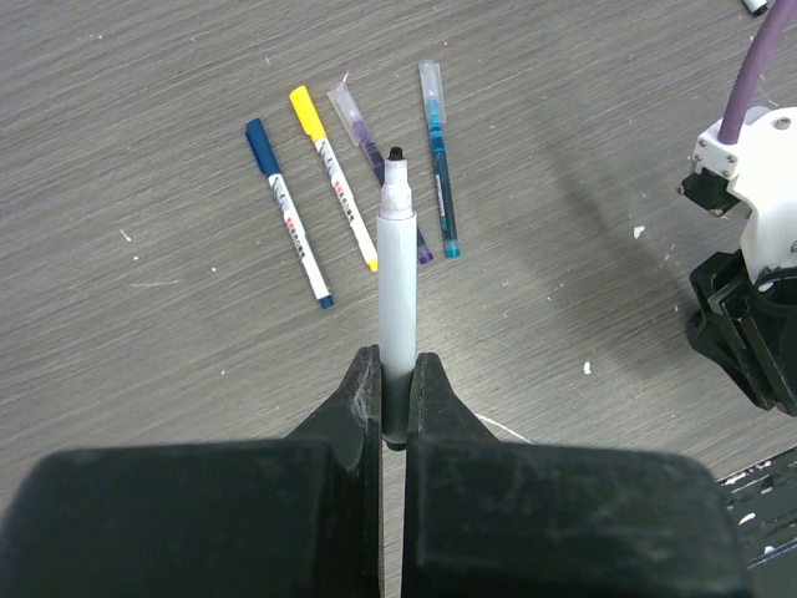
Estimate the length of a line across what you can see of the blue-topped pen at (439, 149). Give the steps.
True size ≈ 14.1 cm
Opposite edges: (428, 59), (454, 257)
Apparent size = √((454 - 428)² + (257 - 59)²) = 200 px
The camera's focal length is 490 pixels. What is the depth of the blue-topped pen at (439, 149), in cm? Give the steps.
Distance = focal length · true size / apparent size = 490 · 14.1 / 200 = 34.5 cm
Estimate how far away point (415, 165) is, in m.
0.351
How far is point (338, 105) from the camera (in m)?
0.346
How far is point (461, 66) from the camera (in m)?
0.354
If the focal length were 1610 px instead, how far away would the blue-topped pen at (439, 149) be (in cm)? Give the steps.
Distance = focal length · true size / apparent size = 1610 · 14.1 / 200 = 113.5 cm
